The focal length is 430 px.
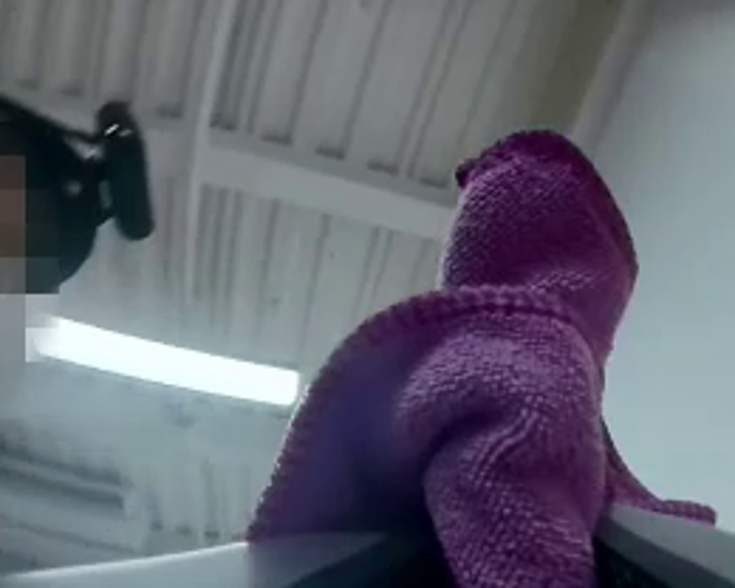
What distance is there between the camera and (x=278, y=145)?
184.0 centimetres

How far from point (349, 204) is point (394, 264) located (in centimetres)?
51.9

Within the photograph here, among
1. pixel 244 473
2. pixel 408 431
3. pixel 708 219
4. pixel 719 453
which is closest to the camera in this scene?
pixel 408 431

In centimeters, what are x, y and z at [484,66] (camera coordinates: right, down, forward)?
(44.2, -96.7, 163.7)

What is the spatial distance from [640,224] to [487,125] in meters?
0.894

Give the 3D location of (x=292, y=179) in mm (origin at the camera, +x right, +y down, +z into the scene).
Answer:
(-293, -427, 1665)

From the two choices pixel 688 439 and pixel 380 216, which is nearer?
pixel 688 439

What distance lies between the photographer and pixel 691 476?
2.555 ft

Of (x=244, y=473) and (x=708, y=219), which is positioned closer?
(x=708, y=219)

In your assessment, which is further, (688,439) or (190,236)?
(190,236)

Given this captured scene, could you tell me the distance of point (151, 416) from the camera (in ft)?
8.354

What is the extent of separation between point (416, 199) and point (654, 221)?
91.8 centimetres

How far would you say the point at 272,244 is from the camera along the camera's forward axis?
2099mm

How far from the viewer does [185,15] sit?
1582 millimetres

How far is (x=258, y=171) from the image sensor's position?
1652mm

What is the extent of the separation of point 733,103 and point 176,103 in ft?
6.614

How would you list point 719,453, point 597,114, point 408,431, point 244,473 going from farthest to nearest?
point 244,473 → point 597,114 → point 719,453 → point 408,431

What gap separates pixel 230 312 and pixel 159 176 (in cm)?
73.7

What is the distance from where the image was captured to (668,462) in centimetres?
86.1

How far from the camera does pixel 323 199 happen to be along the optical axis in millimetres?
1698

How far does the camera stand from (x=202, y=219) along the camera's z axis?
2.039 meters

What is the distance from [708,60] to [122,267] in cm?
258.8

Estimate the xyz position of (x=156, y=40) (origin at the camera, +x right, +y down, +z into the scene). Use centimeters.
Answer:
(-90.6, -98.3, 163.1)
